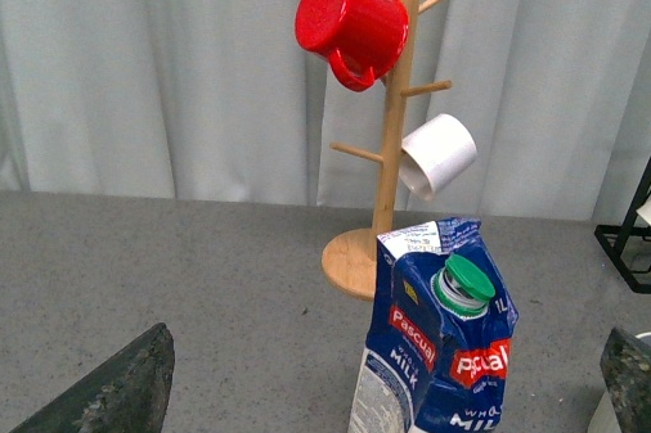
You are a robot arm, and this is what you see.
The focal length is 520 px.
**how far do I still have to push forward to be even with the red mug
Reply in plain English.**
About 0.344 meters along the axis.

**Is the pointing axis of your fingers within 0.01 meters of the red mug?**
No.

